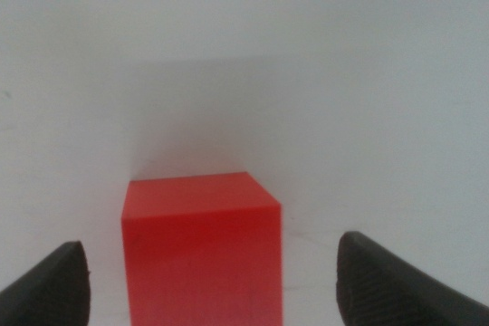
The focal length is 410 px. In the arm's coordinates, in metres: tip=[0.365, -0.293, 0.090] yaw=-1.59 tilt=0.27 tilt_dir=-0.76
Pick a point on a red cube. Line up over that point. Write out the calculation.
Red cube: at (201, 246)
Where the gripper would land: (208, 251)
Gap right in the image ≈ -0.002 m
Gap up in the image ≈ 0.001 m
Image right, in the arm's axes = (cos(yaw), sin(yaw)) = (cos(-1.59), sin(-1.59)) = (-0.019, -1.000)
Image up, in the arm's axes = (-sin(yaw), cos(yaw)) = (1.000, -0.019)
Move = gap right · image right + gap up · image up = -0.002 · (-0.019, -1.000) + 0.001 · (1.000, -0.019) = (0.001, 0.002) m
Goal = tip + move = (0.365, -0.293) + (0.001, 0.002) = (0.366, -0.291) m
Distance to move = √(0.001² + 0.002²) = 0.002 m
Already lined up (within 0.02 m)? 0.002 < 0.02, so yes
